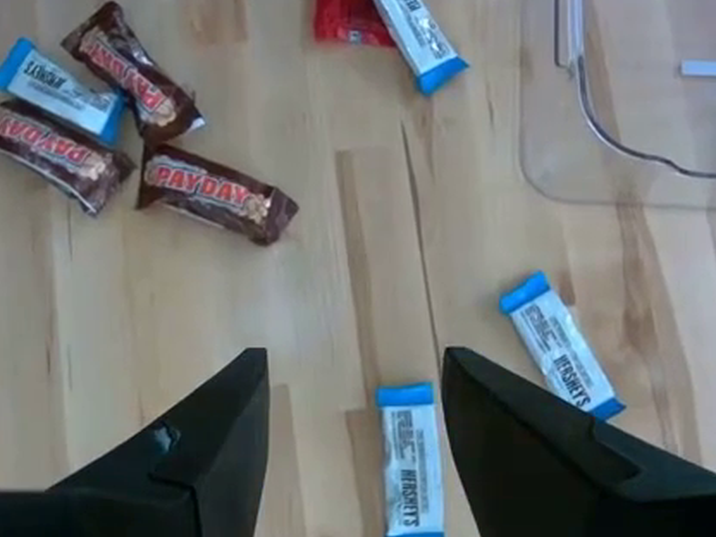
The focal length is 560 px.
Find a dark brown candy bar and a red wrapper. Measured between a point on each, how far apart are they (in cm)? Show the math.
Dark brown candy bar: pixel (188, 183), depth: about 32.3 cm
Red wrapper: pixel (348, 21), depth: about 34.7 cm
Gap across the image: about 14.0 cm
Depth gap = 34.7 - 32.3 = 2.4 cm
Distance = sqrt(gap across the image^2 + depth gap^2) = sqrt(14.0^2 + 2.4^2) = 14.2 cm
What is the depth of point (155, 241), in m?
0.340
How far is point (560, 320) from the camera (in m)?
0.319
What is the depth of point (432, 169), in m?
0.341
